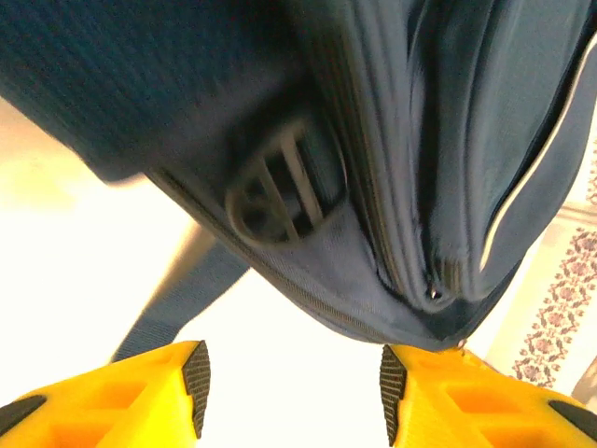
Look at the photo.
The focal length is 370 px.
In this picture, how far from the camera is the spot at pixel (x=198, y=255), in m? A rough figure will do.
I'd estimate 0.18 meters.
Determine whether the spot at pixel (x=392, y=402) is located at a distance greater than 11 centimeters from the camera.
No.
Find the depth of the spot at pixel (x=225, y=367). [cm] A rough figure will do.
Around 21 centimeters.
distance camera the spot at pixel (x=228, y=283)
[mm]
Its depth is about 192 millimeters.
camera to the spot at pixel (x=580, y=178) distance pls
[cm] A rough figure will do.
Around 71 centimeters.
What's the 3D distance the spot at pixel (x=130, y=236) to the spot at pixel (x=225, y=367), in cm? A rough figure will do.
About 10 centimeters, straight-line.
